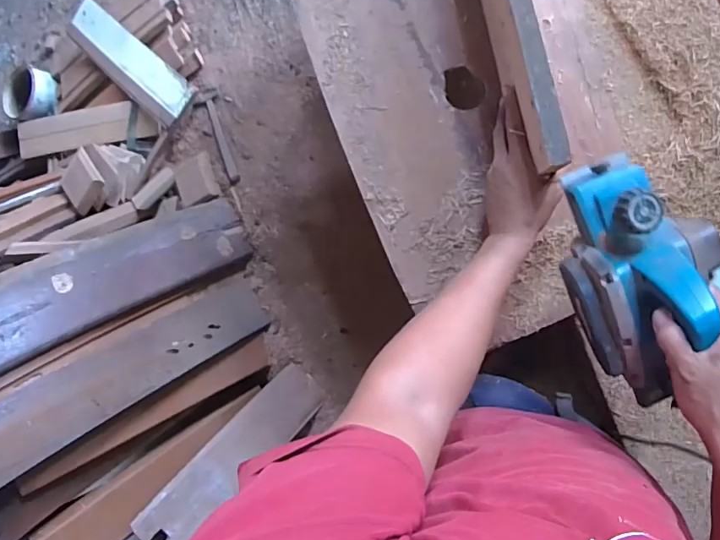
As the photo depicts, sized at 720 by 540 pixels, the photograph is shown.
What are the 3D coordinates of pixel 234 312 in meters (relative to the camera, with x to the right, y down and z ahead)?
(-0.338, 0.111, 1.361)

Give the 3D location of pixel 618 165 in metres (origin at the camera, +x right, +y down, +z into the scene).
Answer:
(0.251, -0.105, 0.461)

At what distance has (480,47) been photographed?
0.675m

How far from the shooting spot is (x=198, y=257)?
1.297 metres

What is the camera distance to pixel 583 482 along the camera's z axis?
1.088 ft

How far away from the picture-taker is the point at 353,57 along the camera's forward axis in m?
0.710

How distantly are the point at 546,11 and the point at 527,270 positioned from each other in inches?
14.99

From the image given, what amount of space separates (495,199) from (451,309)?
0.625ft

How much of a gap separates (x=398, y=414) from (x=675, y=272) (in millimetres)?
255

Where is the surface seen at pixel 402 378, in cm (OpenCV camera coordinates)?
(3.3, 9.0, 43.0)

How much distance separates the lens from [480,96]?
681mm

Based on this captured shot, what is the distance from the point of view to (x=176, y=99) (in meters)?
1.379

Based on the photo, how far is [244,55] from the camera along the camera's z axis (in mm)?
1450

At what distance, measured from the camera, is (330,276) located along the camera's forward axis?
4.828 feet

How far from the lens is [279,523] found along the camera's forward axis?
247mm

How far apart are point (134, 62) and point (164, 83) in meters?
0.145
